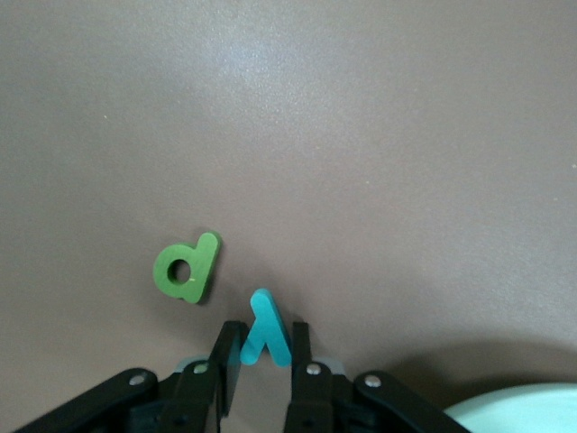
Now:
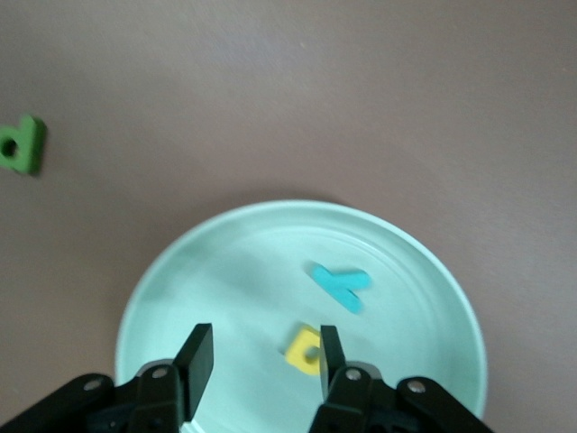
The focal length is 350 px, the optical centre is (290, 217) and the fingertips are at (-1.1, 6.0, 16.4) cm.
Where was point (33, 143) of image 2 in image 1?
[211, 266]
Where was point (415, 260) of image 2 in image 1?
out of view
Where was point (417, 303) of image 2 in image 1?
out of view
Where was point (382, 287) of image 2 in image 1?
out of view
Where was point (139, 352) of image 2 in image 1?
out of view
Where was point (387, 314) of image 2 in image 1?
out of view
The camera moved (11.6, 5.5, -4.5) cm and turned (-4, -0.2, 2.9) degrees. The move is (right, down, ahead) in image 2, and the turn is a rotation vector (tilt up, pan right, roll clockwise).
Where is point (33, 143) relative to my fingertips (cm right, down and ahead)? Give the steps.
Match in image 1: (211, 266)
Lens distortion: small
Without the rotation = (211, 266) rotated by (4, 0.2, -2.9) degrees = (215, 245)
Parallax in x = 215 - 33 = 182 px
Pixels from centre = 215 - 290 = -75 px
Depth = (focal length · move right - pixels from centre · move ahead) / parallax = (350 · 11.6 - (-75) · (-4.5)) / 182 = (4060 - 337.5) / 182 = 3722.5 / 182 = 20.5 cm
Right of the camera ≈ -15.3 cm
Down from the camera ≈ -4.4 cm
From the fingertips = (right, down, depth) - fingertips = (-15.3, -4.4, 20.5) - (-1.1, 6.0, 16.4) = (-14.2, -10.4, 4.1) cm
Between the fingers? no
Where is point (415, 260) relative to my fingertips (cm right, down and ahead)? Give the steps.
Match in image 1: out of view, so can't triangulate
Depth ≈ 18.3 cm
Right of the camera = (x - centre x) · depth / focal length = (415 - 290) · 18.3 / 350 = 6.5 cm
Down from the camera = (y - centre y) · depth / focal length = (260 - 217) · 18.3 / 350 = 2.2 cm
From the fingertips = (right, down, depth) - fingertips = (6.5, 2.2, 18.3) - (-1.1, 6.0, 16.4) = (7.6, -3.8, 1.9) cm
Between the fingers? no
